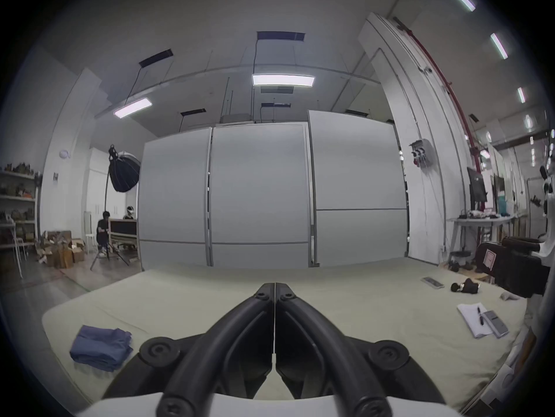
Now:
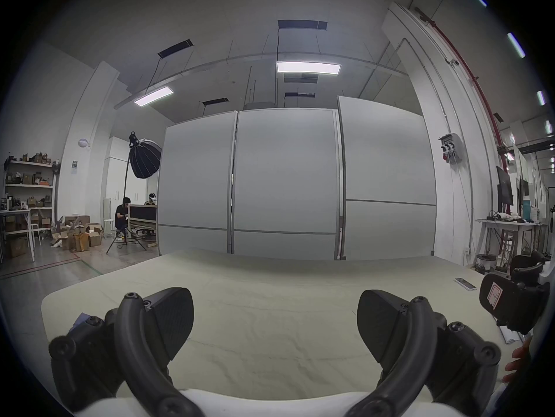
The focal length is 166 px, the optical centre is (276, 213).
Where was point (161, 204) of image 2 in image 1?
[142, 219]
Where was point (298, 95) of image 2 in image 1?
[274, 105]
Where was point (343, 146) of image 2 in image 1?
[313, 158]
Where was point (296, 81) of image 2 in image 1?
[272, 92]
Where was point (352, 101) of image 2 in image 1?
[321, 114]
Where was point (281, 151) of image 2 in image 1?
[253, 166]
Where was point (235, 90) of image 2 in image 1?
[212, 101]
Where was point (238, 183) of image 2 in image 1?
[213, 197]
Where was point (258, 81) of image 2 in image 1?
[235, 92]
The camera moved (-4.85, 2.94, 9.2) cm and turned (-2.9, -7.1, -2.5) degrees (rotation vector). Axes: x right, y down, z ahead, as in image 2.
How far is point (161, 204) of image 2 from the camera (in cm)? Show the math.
Match in image 1: (142, 219)
Lens distortion: too large to triangulate
Depth ≈ 162.4 cm
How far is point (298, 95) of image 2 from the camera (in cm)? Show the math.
Match in image 1: (274, 105)
Lens distortion: too large to triangulate
Depth ≈ 579.8 cm
